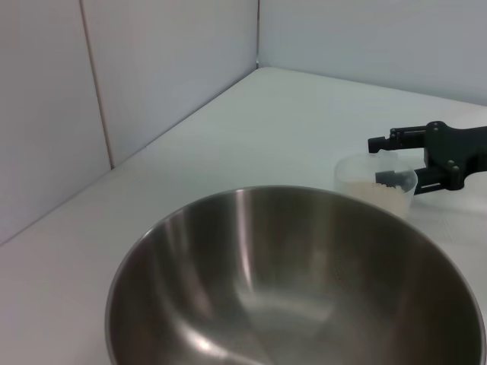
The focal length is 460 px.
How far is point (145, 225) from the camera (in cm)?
47.5
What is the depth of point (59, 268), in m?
0.428
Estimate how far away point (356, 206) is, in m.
0.359
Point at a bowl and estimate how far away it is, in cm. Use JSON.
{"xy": [297, 282], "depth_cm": 38.7}
